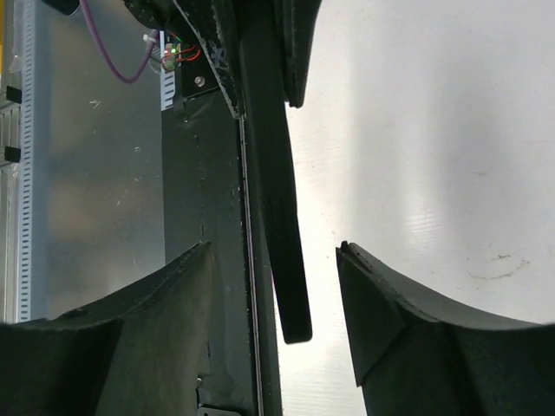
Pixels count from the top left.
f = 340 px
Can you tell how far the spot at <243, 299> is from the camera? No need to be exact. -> 41 cm
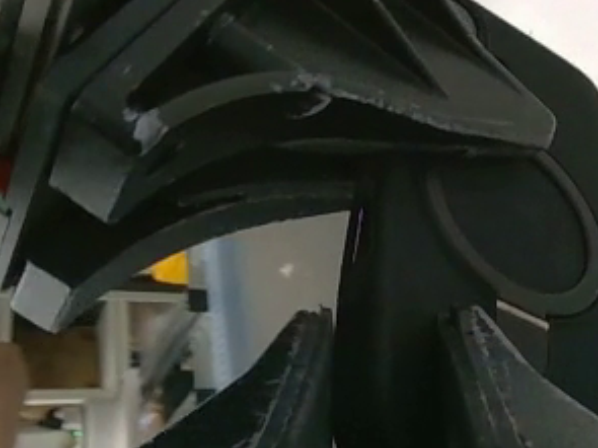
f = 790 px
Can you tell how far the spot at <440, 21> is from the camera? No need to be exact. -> 19 cm
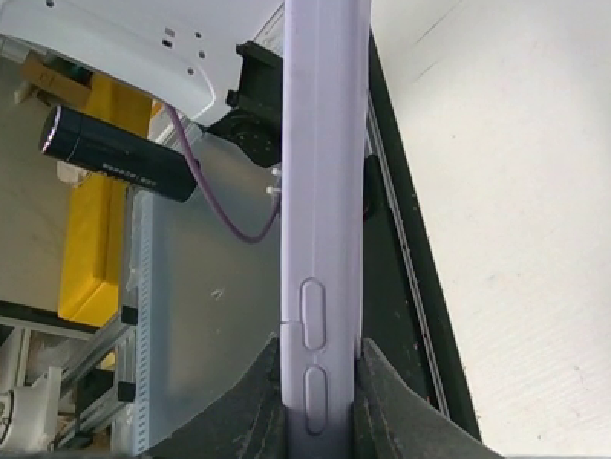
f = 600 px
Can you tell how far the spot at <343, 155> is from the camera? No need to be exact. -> 10 cm
